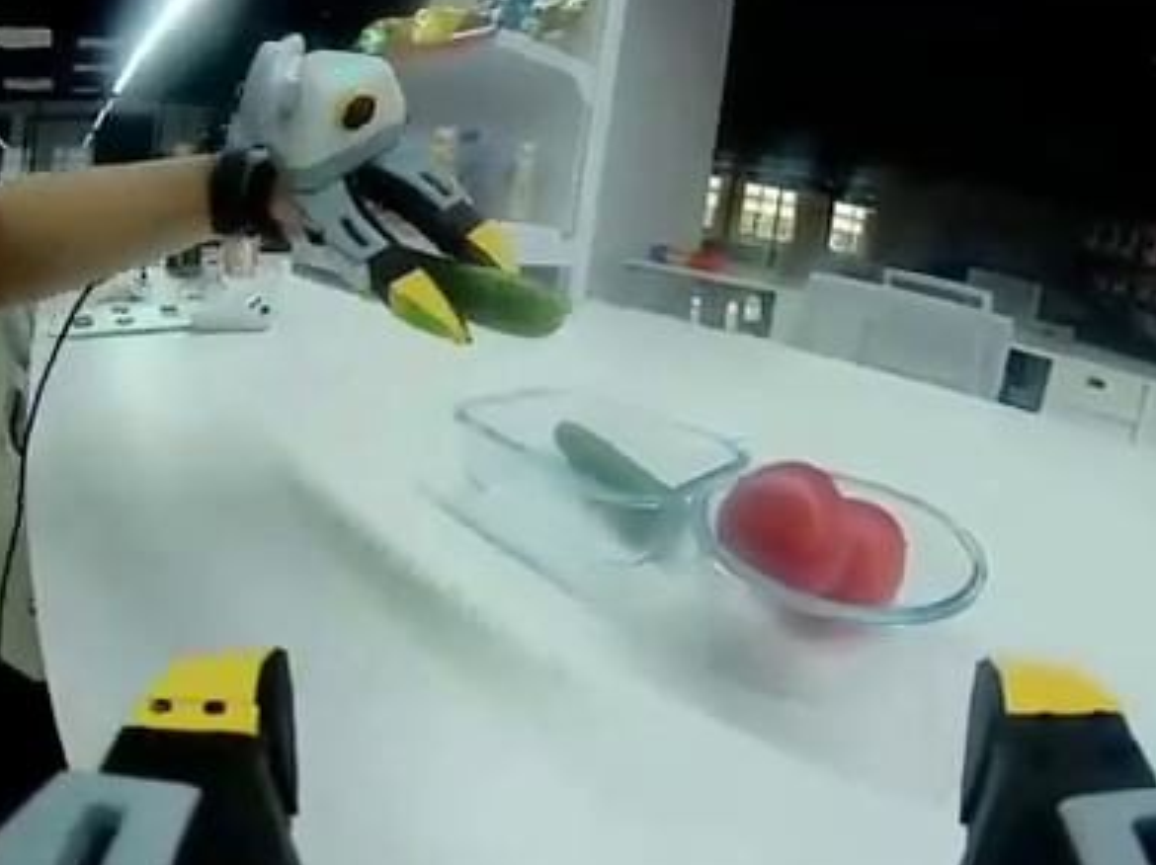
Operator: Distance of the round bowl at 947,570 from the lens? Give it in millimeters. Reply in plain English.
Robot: The round bowl at 947,570 lies at roughly 303 millimeters from the camera.
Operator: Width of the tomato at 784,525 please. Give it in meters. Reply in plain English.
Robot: In reality, the tomato at 784,525 is 0.059 meters wide.
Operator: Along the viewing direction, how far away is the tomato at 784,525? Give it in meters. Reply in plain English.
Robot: Seen from the camera, the tomato at 784,525 lies at a depth of 0.271 meters.
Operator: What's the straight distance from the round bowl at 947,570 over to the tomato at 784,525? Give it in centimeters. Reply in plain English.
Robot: Between the round bowl at 947,570 and the tomato at 784,525, the distance is 11.9 centimeters.
